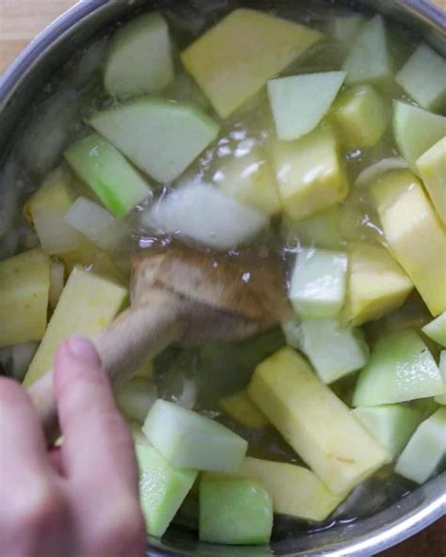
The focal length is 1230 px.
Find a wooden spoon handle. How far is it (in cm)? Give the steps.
Pixel: (121, 348)
Edge pixels: (39, 412), (180, 301)
Apparent span = sqrt((180 - 39)^2 + (412 - 301)^2) = 179 px
Actual span: about 8.3 cm
Distance from the camera = focal length * actual span / apparent span = 1230 * 8.3 / 179 = 57.0 cm
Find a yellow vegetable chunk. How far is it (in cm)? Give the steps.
Pixel: (314, 421)
Edge pixels: (263, 361), (365, 478)
Apparent span = sqrt((365 - 263)^2 + (478 - 361)^2) = 155 px
Actual span: about 7.9 cm
Distance from the camera = focal length * actual span / apparent span = 1230 * 7.9 / 155 = 62.7 cm
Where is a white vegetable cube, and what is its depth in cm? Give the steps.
Pixel: (206, 216)
Edge pixels: (152, 207), (264, 227)
Apparent span = sqrt((264 - 152)^2 + (227 - 207)^2) = 114 px
Actual span: about 5.9 cm
Distance from the camera = focal length * actual span / apparent span = 1230 * 5.9 / 114 = 63.7 cm
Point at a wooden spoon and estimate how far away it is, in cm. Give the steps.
Pixel: (180, 312)
Edge pixels: (29, 389), (278, 262)
Apparent span = sqrt((278 - 29)^2 + (389 - 262)^2) = 280 px
Actual span: about 13.8 cm
Distance from the camera = focal length * actual span / apparent span = 1230 * 13.8 / 280 = 60.6 cm
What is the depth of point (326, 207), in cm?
63.2
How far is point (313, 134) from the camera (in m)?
0.624
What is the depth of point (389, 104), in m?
0.631
